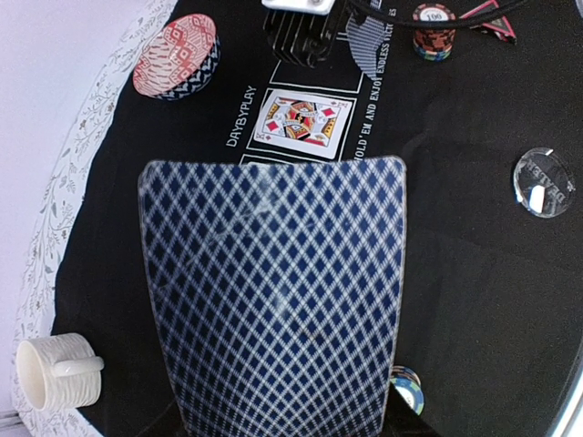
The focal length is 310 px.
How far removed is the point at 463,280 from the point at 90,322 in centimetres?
41.6

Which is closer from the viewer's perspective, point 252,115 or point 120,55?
point 252,115

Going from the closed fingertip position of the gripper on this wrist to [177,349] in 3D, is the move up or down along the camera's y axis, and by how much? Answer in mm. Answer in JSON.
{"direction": "up", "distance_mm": 25}

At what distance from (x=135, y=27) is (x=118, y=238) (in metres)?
0.393

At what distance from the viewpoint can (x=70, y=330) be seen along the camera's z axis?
1.112ft

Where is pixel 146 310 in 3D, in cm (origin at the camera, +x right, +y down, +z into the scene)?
(-15.4, 10.4, 30.1)

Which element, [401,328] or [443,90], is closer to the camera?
[401,328]

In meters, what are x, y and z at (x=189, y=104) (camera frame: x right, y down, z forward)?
(-0.119, -0.131, 0.342)

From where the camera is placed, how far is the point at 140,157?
0.350 metres

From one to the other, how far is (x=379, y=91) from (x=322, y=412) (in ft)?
0.905

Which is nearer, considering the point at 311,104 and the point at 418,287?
the point at 418,287

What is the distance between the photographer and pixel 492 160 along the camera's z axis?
22.3 centimetres

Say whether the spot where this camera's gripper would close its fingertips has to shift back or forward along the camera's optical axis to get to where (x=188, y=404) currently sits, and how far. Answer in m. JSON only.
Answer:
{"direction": "back", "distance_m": 0.038}

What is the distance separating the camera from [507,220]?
21.0 centimetres

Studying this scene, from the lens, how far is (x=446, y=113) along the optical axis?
0.245m

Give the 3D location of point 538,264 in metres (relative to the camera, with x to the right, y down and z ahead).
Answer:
(0.202, 0.041, 0.193)

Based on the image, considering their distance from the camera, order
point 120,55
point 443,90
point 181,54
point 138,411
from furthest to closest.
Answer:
point 120,55, point 181,54, point 138,411, point 443,90

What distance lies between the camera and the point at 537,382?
6.74 inches

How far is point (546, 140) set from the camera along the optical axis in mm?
207

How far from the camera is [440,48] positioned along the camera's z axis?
0.787 feet

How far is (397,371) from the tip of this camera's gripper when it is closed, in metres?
0.150

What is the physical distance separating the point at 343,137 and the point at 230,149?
11.5 centimetres

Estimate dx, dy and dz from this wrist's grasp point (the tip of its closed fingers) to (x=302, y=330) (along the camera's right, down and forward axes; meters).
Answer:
(0.002, -0.029, -0.036)

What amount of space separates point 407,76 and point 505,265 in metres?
0.192

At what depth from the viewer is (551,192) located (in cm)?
19.7

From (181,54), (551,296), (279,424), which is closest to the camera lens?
(279,424)

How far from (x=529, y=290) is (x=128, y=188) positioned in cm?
42.8
